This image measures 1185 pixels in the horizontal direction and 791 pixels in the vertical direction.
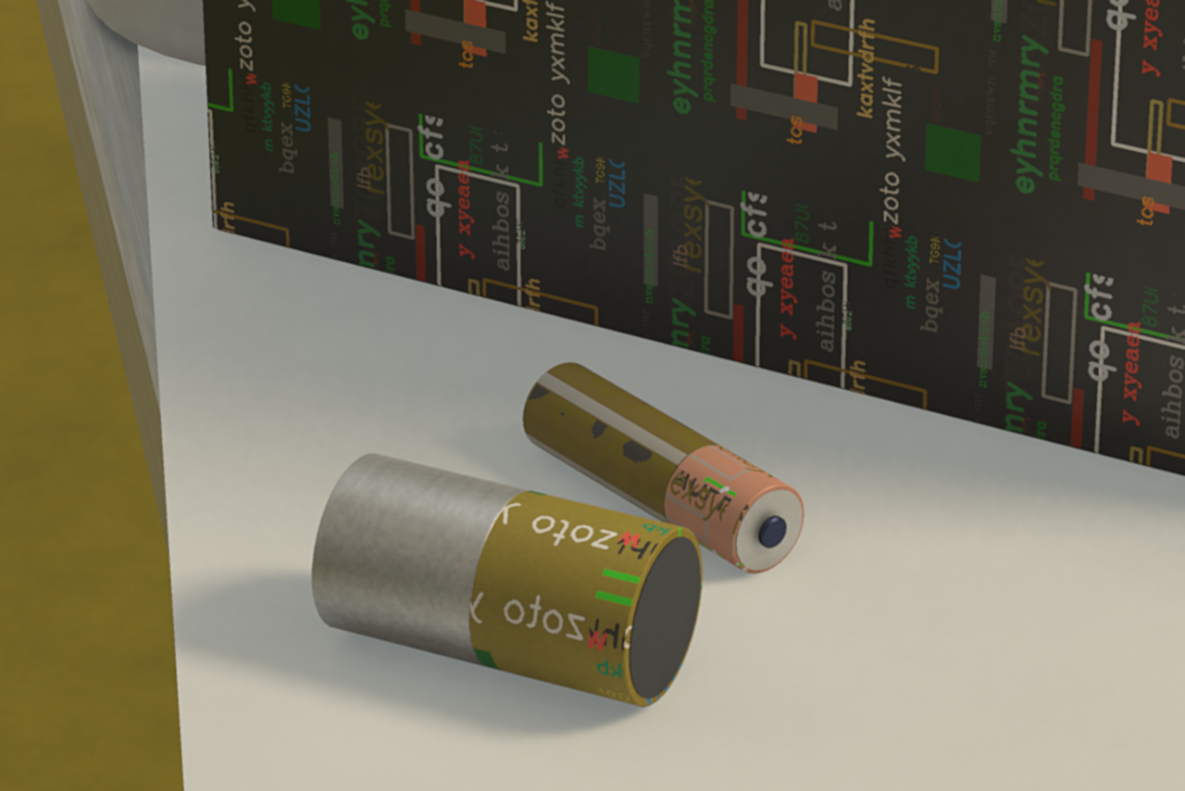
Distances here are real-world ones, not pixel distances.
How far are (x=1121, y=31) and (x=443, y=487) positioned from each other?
122 millimetres

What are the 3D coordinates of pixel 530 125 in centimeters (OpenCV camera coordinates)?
(-1.0, -4.3, 78.2)

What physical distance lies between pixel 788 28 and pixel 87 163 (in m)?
0.18

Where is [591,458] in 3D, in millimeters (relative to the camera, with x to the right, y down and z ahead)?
(0, 10, 740)

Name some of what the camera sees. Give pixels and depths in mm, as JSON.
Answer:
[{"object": "battery", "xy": [507, 578], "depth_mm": 684}]

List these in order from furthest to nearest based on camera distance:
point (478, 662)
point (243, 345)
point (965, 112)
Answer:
point (243, 345) > point (965, 112) > point (478, 662)

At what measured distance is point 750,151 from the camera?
2.503 feet

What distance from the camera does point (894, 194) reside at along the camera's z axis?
0.75 meters

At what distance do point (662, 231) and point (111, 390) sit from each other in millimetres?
1454

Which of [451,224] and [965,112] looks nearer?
[965,112]

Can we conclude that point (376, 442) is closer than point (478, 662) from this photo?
No

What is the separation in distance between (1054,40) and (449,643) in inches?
5.10

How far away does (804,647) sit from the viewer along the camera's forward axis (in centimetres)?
70.6

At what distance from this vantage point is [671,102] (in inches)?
30.16

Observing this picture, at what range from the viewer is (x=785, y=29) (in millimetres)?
750

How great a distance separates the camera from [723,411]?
0.77 meters

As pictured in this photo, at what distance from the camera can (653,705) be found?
2.273 ft

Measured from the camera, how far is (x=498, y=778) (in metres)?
0.68
